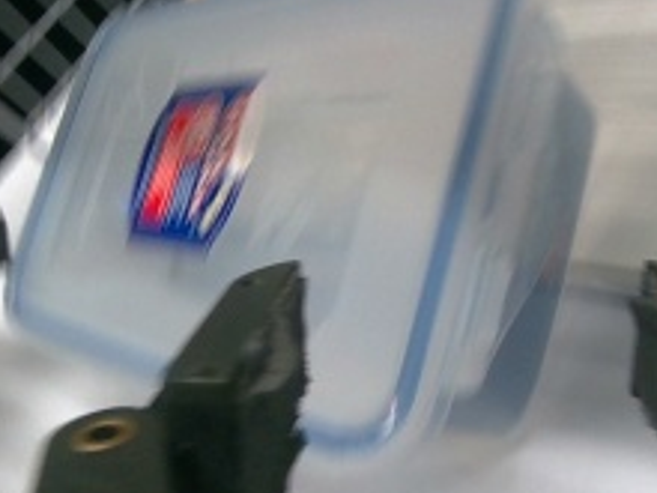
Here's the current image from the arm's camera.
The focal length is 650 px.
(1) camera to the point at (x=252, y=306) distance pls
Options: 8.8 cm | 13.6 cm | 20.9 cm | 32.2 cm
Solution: 8.8 cm
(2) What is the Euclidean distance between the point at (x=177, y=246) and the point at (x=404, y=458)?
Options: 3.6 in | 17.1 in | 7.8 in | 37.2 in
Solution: 3.6 in
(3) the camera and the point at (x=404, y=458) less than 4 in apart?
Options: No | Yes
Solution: No
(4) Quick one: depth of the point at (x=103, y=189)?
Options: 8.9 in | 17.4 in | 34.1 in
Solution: 8.9 in
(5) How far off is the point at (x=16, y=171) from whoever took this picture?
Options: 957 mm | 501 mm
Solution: 501 mm
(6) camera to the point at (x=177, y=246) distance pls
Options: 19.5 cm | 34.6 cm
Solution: 19.5 cm
